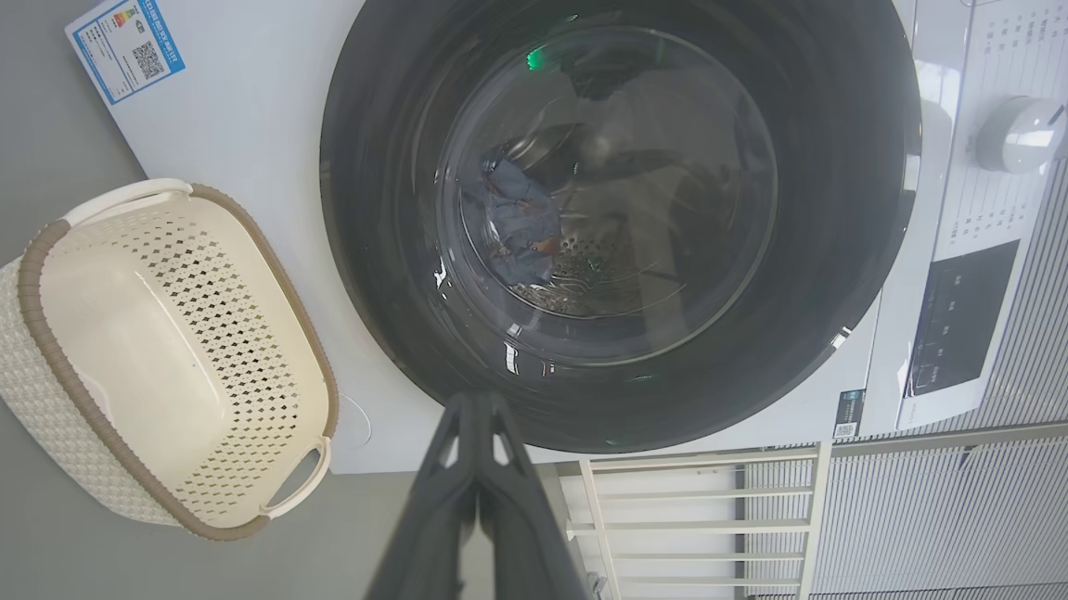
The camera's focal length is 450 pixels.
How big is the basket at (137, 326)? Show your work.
Real size ≈ 28.2 cm
Opposite edges: (66, 215), (265, 523)
Size in the image = √((265 − 66)² + (523 − 215)²) = 367 px
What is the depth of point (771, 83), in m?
0.308
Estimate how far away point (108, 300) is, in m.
0.410
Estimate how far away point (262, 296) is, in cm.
46.3
